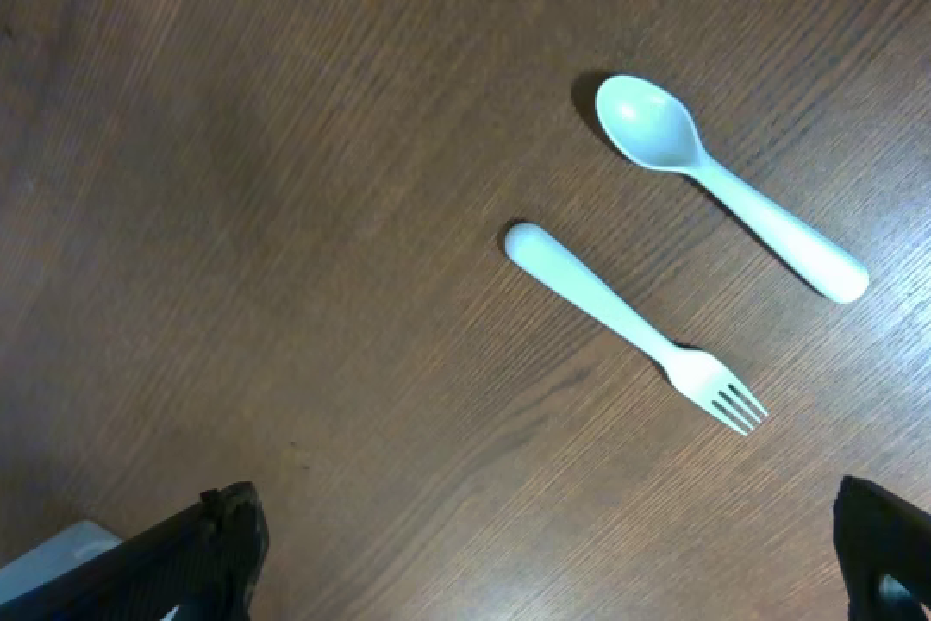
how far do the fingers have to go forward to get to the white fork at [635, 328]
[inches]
7.4 in
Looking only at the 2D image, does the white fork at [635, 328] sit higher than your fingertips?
Yes
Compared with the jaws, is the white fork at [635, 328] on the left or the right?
Right
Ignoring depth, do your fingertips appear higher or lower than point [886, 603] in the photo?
Higher
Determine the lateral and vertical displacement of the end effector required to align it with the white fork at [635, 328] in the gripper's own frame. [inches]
Right: 2.0 in, down: 2.3 in
